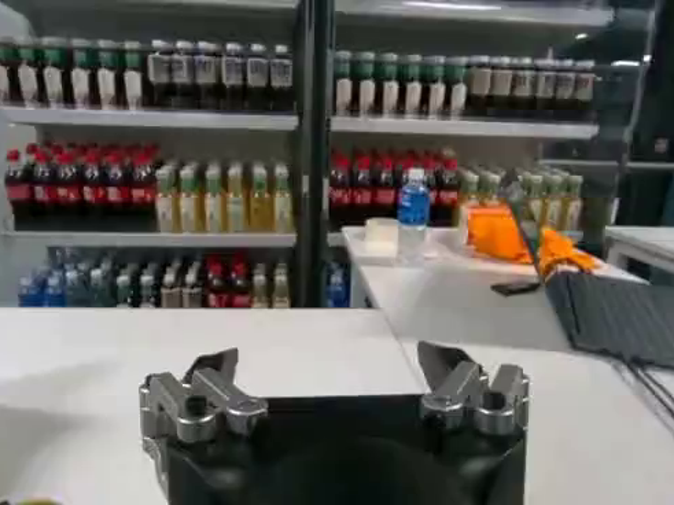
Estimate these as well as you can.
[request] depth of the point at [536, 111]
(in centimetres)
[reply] 152.3 centimetres
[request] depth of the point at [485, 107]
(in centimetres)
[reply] 149.8 centimetres
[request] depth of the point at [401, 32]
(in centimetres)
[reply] 155.8 centimetres
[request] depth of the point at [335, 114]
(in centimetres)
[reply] 139.9 centimetres
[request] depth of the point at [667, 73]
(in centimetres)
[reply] 243.7 centimetres
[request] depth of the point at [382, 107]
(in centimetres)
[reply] 143.8 centimetres
